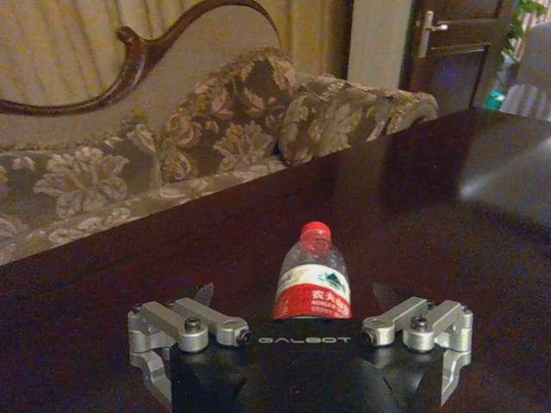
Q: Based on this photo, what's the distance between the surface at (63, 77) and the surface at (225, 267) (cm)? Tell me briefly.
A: Looks like 187 centimeters.
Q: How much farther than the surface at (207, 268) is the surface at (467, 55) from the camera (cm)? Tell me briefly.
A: It's 178 centimeters deeper.
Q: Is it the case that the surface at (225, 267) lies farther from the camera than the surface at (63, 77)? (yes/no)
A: no
